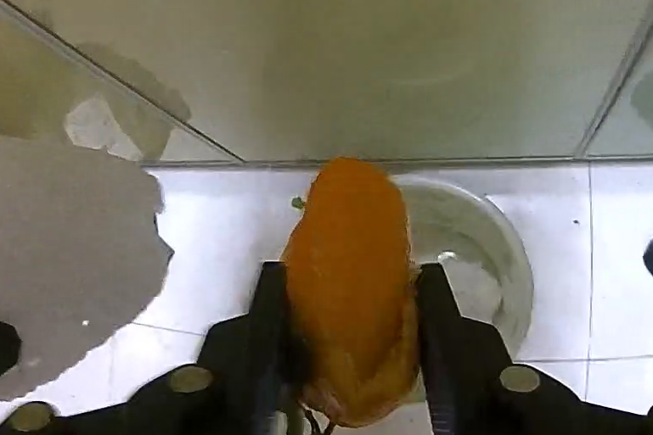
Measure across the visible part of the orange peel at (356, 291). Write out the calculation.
Physical size ≈ 2.6 cm
Edge pixels: (286, 299), (412, 286)
Size in the image = √((412 - 286)² + (299 - 286)²) = 127 px
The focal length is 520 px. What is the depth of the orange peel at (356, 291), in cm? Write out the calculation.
Distance = focal length × physical size / size in the image = 520 × 2.6 / 127 = 10.6 cm
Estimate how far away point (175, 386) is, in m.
0.07
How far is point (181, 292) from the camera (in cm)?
58.0
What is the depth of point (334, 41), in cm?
27.4
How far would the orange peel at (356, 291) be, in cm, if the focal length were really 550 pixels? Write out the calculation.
Distance = focal length × physical size / size in the image = 550 × 2.6 / 127 = 11.3 cm
